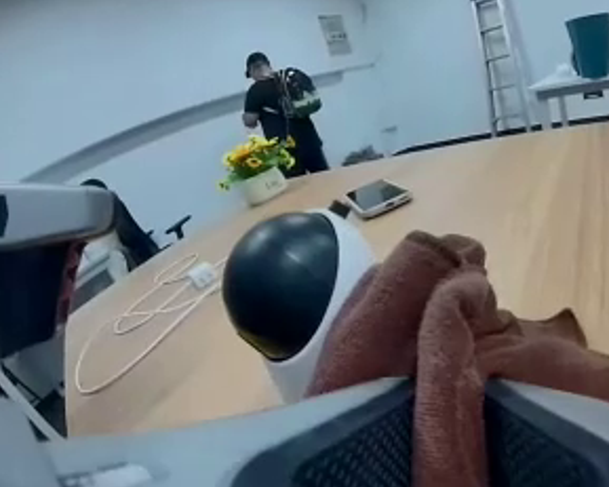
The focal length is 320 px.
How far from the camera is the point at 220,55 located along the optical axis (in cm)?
305.6

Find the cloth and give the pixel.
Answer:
(445, 355)

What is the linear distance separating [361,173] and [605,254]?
2.075 feet

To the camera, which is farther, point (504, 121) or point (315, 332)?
point (504, 121)

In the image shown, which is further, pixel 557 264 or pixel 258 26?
pixel 258 26

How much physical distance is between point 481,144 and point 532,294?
1.668 ft

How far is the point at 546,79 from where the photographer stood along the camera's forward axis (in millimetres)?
1296

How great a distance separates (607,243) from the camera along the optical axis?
0.156 m

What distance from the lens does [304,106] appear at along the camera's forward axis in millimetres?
2450

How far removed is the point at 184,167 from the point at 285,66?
155.2cm

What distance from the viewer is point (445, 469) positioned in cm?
7.1

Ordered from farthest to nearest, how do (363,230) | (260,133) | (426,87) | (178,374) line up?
(426,87) > (260,133) > (363,230) > (178,374)

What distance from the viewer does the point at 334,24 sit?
3.736 metres

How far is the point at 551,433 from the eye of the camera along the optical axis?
5.3 cm

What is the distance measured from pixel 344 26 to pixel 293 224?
184.99 inches

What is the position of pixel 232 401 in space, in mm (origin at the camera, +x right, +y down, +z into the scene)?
(-57, 111, 235)

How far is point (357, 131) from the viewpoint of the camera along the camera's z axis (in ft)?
13.522

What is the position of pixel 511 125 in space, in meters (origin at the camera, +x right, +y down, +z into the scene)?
(2.393, -1.479, 3.129)
